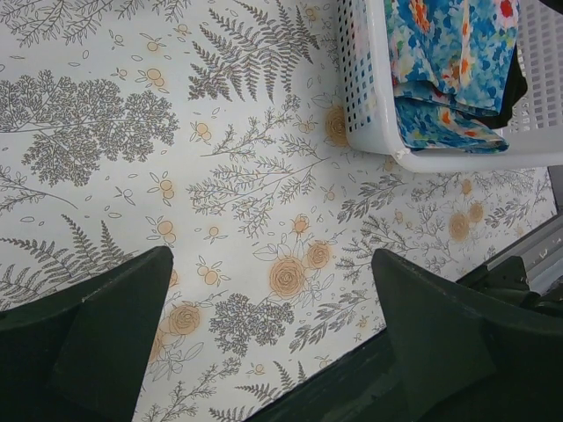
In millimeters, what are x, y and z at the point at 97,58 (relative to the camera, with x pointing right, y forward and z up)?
(-144, 277, 126)

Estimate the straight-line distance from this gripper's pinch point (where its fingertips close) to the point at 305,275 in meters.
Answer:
0.213

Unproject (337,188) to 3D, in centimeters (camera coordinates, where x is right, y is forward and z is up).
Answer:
(6.8, 37.4, 2.8)

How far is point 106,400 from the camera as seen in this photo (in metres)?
0.094

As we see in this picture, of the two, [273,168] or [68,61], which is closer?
[68,61]

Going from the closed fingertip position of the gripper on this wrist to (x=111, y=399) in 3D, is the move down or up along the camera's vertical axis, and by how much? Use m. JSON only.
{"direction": "down", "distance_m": 0.035}

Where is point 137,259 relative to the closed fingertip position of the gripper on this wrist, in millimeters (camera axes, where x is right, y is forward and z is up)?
(-48, -25, 1)

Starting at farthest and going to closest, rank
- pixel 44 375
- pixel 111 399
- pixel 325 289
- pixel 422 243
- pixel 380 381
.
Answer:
pixel 422 243 → pixel 380 381 → pixel 325 289 → pixel 111 399 → pixel 44 375

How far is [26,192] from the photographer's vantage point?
0.255 metres

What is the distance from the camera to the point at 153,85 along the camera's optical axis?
0.295 metres

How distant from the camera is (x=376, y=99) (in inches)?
11.66

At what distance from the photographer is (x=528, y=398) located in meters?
0.062

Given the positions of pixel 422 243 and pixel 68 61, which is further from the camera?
pixel 422 243

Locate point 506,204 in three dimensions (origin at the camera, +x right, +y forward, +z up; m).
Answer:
(0.339, 0.500, 0.014)

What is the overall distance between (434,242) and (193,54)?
352 mm

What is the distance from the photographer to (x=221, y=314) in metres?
0.316

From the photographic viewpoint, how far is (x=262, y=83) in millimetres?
338

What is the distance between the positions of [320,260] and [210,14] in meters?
0.262

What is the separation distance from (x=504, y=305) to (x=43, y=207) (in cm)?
29.2

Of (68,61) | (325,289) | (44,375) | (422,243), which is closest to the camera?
(44,375)

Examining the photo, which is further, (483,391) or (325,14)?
(325,14)

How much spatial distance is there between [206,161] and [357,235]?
184 millimetres

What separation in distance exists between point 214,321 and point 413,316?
9.33 inches

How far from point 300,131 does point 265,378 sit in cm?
24.8

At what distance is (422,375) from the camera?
101 millimetres

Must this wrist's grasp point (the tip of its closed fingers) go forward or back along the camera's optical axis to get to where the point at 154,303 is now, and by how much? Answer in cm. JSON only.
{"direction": "back", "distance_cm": 1.9}

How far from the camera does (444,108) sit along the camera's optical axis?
394mm
